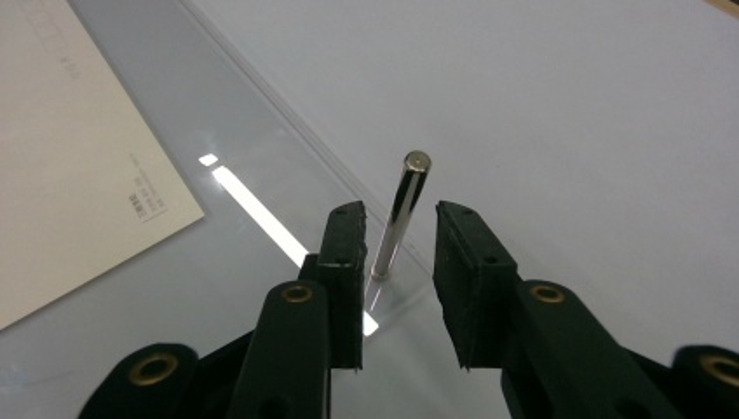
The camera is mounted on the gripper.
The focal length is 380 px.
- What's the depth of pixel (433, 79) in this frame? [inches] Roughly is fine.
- approx. 7 inches
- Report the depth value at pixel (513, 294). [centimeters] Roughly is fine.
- approx. 7 centimeters
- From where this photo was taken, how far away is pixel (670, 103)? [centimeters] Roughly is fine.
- approx. 20 centimeters
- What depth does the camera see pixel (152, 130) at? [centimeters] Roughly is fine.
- approx. 16 centimeters
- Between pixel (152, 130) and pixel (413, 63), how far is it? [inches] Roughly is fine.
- approx. 5 inches
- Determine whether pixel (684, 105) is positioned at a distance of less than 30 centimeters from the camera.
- yep
